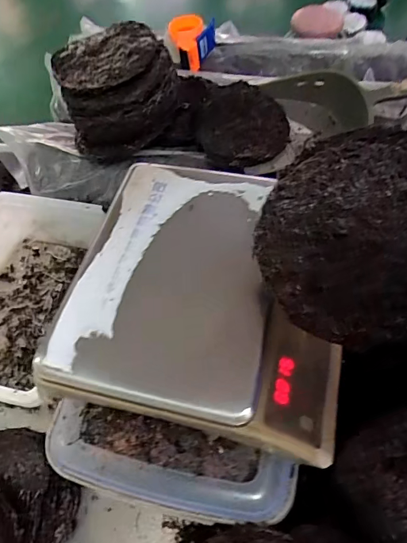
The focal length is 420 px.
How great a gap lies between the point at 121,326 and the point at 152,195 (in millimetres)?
191

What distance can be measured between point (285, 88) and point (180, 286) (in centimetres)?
51.8

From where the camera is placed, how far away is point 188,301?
1.555 ft

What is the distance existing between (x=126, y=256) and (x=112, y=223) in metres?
0.05

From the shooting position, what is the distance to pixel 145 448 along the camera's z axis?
49.0cm

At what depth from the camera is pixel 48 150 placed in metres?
0.80

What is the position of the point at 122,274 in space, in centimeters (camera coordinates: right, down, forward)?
(-9.4, 0.3, 48.5)

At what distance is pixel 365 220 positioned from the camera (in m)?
0.41

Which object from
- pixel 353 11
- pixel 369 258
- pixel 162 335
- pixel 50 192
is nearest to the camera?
pixel 369 258

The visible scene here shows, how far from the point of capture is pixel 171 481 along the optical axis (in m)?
0.47

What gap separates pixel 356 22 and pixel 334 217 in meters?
2.42

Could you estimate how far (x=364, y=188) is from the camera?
42.3 centimetres

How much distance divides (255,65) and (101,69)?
39.1 cm

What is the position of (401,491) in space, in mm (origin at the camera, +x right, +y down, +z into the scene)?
(237, 263, 501)

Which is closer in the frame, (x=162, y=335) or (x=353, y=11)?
(x=162, y=335)

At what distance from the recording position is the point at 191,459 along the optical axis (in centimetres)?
48.1

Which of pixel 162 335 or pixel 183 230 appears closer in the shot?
pixel 162 335

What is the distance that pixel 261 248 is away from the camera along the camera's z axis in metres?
0.42

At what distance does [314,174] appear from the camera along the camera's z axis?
17.05 inches

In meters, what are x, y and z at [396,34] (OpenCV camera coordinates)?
(1.101, -1.347, 2.381)

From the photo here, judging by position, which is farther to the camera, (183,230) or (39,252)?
(39,252)

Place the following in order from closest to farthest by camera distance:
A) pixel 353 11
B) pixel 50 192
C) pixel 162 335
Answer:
pixel 162 335
pixel 50 192
pixel 353 11

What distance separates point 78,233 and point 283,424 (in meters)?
0.56
